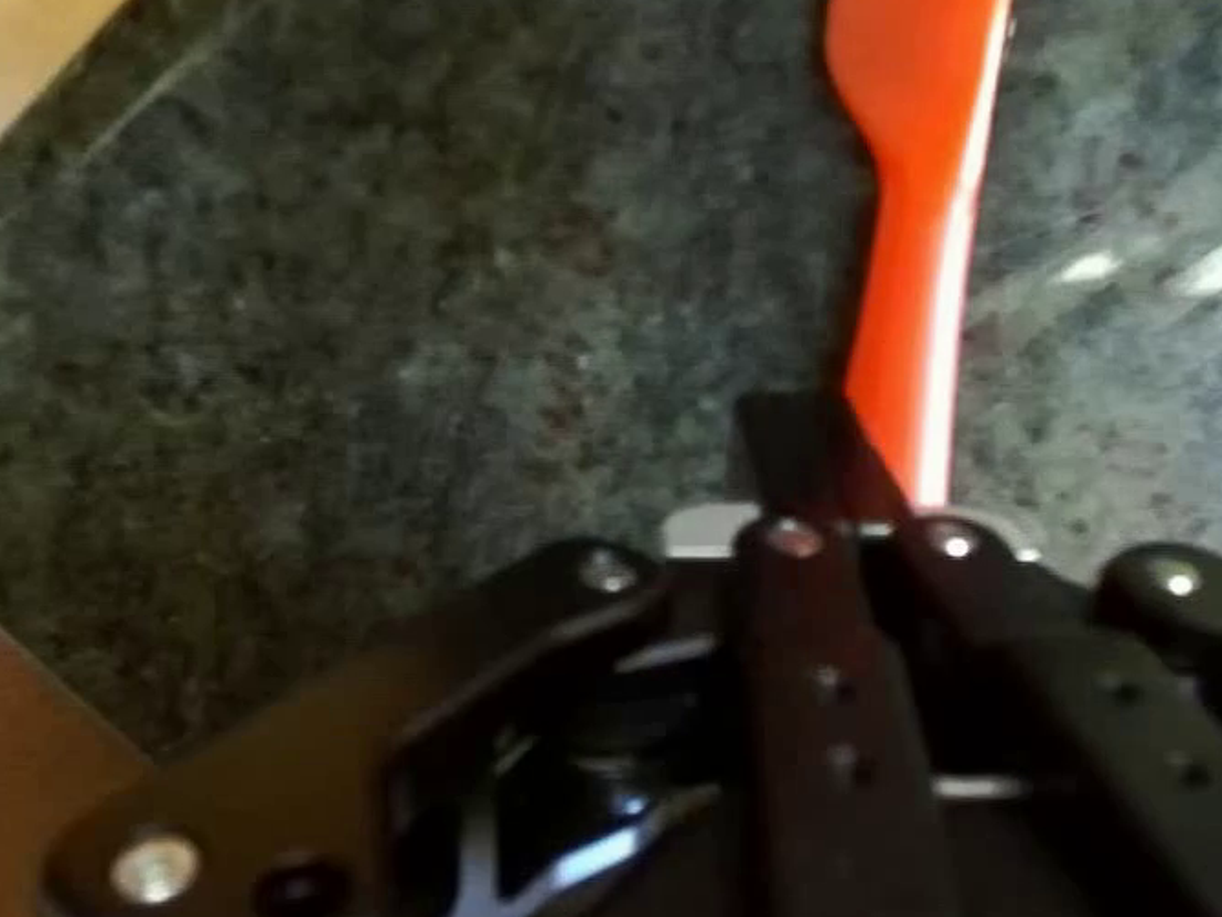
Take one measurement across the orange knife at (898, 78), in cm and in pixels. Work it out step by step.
Physical size ≈ 2.2 cm
Opposite edges: (827, 67), (996, 95)
Size in the image = √((996 - 827)² + (95 - 67)²) = 171 px
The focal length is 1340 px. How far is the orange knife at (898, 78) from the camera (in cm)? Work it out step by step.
Depth = focal length · physical size / size in the image = 1340 · 2.2 / 171 = 17.2 cm
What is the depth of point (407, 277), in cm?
20.5
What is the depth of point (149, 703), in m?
0.25
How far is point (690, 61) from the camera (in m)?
0.19
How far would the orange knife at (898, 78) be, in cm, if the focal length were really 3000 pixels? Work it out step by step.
Depth = focal length · physical size / size in the image = 3000 · 2.2 / 171 = 38.6 cm
